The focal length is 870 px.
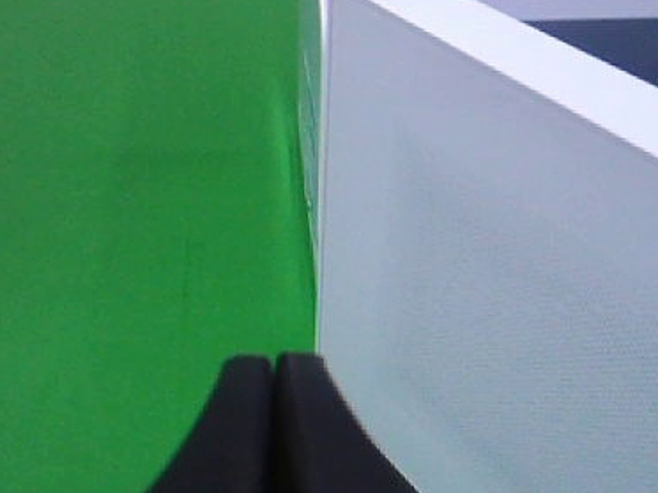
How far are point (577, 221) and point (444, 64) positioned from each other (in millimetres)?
70

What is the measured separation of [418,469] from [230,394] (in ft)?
1.19

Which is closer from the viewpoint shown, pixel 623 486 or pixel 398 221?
pixel 623 486

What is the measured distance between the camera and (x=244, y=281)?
22.55 inches

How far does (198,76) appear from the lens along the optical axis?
29.83 inches

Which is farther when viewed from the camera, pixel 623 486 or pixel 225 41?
pixel 225 41

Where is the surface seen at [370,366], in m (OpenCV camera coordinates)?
(0.021, 0.060, 0.445)

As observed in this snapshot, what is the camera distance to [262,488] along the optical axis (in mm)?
91

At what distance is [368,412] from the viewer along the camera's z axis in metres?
0.47

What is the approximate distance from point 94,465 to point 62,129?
0.32m

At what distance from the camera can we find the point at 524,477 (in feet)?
1.23

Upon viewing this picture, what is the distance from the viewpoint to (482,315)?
35.0cm

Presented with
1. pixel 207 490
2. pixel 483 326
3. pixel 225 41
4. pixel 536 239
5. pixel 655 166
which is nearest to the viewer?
pixel 207 490

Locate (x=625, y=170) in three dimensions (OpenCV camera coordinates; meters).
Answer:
(0.087, -0.023, 0.263)

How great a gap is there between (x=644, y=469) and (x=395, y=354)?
0.13m

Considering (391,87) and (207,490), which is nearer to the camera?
(207,490)

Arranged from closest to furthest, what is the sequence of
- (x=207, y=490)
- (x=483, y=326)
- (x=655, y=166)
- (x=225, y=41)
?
(x=207, y=490)
(x=655, y=166)
(x=483, y=326)
(x=225, y=41)

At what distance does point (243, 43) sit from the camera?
2.635 feet

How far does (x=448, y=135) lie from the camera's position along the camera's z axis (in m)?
0.32

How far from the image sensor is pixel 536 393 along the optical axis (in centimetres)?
34.3

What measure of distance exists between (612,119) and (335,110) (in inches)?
5.31

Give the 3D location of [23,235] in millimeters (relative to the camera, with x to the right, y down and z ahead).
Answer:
(-213, -7, 600)

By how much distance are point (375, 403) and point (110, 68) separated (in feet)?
1.48
